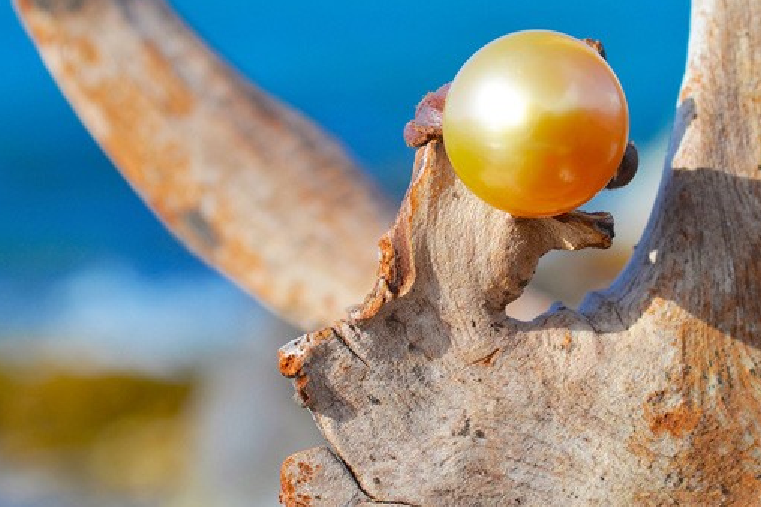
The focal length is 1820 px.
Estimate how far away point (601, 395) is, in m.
0.13
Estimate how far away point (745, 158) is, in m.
0.13
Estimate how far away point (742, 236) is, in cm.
13.0
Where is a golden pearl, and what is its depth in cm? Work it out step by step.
Position in the image: (535, 123)
Opposite edges: (472, 191), (598, 53)
Span in the image = √((598 - 472)² + (191 - 53)²) = 187 px
Real span ≈ 1.2 cm
Distance = focal length · real span / span in the image = 1820 · 1.2 / 187 = 11.7 cm
